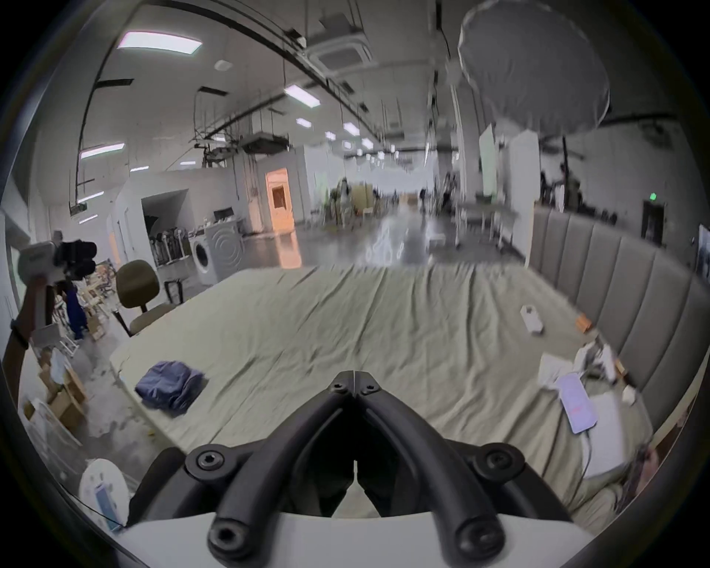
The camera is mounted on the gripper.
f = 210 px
- distance from camera to the point at (372,245) (centimeters): 389
- camera-to-point at (371,103) distance (centimeters): 596
- the point at (460,152) range from camera (centimeters): 467
- camera depth of the point at (183,202) (centimeters): 528
- the point at (203,244) or the point at (340,203) farther away: point at (340,203)
- the point at (499,252) camera range (centimeters): 274
